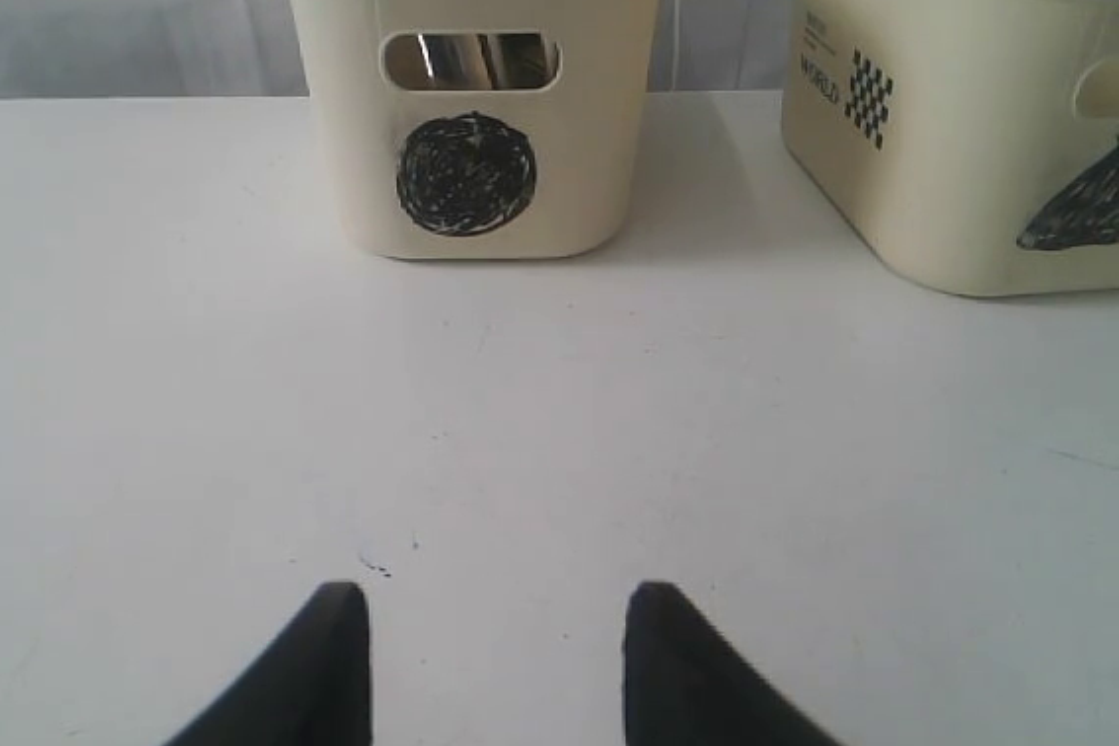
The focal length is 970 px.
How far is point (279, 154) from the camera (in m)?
0.617
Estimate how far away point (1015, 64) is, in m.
0.384
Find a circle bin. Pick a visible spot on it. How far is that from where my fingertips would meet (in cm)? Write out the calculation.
Where the fingertips would meet: pixel (498, 651), depth ~ 12.0 cm
Circle bin: pixel (445, 174), depth ~ 46.1 cm
Ahead = object depth - fingertip depth = 46.1 - 12.0 = 34.1 cm
Right of the fingertips ~ -2.1 cm
Down from the fingertips ~ -13.5 cm
Distance = sqrt(ahead**2 + right**2 + down**2) = sqrt(34.1**2 + (-2.1)**2 + (-13.5)**2) = 36.7 cm
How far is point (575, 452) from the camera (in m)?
0.380
